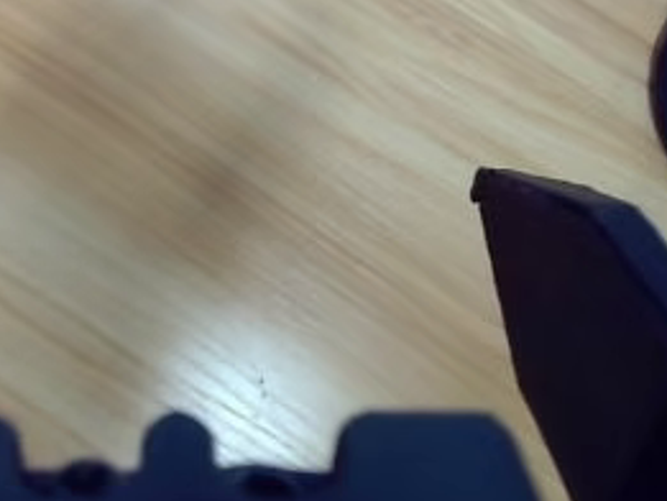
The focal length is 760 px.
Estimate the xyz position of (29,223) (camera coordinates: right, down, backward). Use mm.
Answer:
(-118, -10, -281)

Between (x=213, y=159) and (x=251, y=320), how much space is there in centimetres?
6.6

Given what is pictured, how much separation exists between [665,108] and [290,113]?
151 millimetres

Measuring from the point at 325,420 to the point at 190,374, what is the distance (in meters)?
0.056

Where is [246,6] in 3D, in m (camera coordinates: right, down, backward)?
(-0.035, -0.100, -0.307)

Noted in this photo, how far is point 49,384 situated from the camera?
27.9cm

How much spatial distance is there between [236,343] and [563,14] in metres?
0.192

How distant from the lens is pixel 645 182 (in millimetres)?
341

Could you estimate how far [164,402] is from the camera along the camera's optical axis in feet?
0.949

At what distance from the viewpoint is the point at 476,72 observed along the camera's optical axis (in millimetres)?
328

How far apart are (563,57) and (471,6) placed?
43 mm

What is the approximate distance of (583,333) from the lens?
3.93 inches

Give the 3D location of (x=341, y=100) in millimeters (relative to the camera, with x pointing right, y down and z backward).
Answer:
(3, -61, -314)

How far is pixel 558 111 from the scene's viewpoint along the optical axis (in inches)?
13.18

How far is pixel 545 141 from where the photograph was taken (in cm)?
33.3

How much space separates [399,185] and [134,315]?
11.9 centimetres

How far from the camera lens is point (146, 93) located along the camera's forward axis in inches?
11.62

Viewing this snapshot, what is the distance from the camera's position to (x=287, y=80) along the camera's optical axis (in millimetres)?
309
